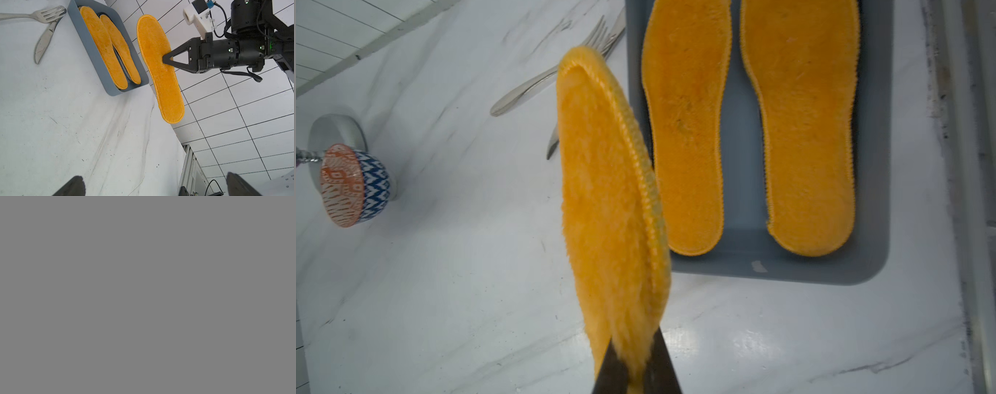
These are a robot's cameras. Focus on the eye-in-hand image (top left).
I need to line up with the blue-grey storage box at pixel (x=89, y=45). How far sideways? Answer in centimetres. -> left: 15.8 cm
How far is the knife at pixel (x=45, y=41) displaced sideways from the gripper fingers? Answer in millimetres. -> left: 218 mm
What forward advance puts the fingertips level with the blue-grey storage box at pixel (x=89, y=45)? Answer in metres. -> 0.328 m
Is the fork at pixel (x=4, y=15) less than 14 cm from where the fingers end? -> no
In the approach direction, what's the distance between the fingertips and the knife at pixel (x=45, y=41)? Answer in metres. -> 0.253 m
